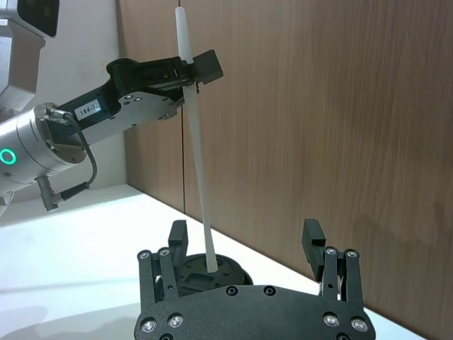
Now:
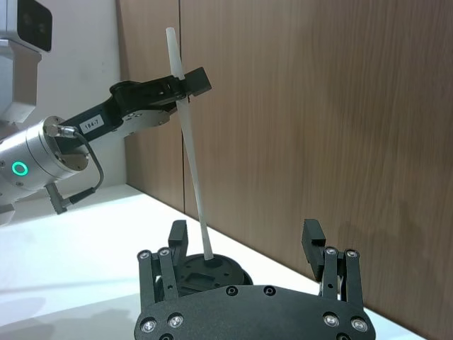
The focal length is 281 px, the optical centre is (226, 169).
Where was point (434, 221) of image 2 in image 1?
[434, 220]
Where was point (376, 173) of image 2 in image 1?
[376, 172]
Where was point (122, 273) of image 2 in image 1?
[122, 273]
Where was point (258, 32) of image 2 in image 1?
[258, 32]
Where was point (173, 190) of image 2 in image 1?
[173, 189]
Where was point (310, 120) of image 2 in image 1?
[310, 119]
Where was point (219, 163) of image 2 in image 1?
[218, 163]
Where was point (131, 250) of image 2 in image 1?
[130, 251]
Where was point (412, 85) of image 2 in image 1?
[412, 84]
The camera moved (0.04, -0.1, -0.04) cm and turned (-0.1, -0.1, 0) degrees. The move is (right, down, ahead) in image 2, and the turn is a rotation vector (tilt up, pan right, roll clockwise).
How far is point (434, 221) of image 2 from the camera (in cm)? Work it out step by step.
In image 1: (434, 220)
Lens distortion: small
Corrected for the turn = (434, 220) rotated by (0.1, 0.1, 0) degrees = (435, 220)
Disparity in x = 435 - 434 = 1 px, too small to triangulate
Estimated depth ≈ 28.8 cm
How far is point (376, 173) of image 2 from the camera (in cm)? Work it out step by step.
In image 1: (376, 172)
Lens distortion: small
Corrected for the turn = (376, 172) rotated by (0.1, 0.1, 0) degrees = (377, 172)
Disparity in x = 377 - 376 = 1 px, too small to triangulate
Estimated depth ≈ 32.5 cm
